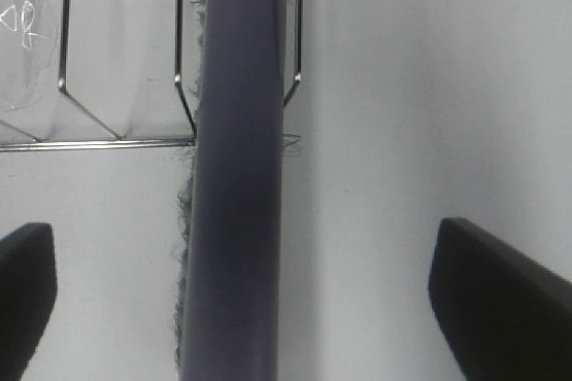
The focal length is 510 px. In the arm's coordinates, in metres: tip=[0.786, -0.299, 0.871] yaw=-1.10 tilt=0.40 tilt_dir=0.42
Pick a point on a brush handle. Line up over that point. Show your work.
Brush handle: at (237, 152)
Going straight down, the gripper lands at: (236, 225)
Error right in the image ~ 0.001 m
Error up in the image ~ 0.023 m
Image right, in the arm's axes = (cos(yaw), sin(yaw)) = (cos(-1.10), sin(-1.10)) = (0.454, -0.891)
Image up, in the arm's axes = (-sin(yaw), cos(yaw)) = (0.891, 0.454)
Move = error right * image right + error up * image up = 0.001 * (0.454, -0.891) + 0.023 * (0.891, 0.454) = (0.021, 0.010) m
Target = tip + move = (0.786, -0.299) + (0.021, 0.010) = (0.807, -0.289) m
Distance to move = sqrt(0.021**2 + 0.010**2) = 0.023 m
Lined up already (within 0.02 m)? 0.023 >= 0.02, so no
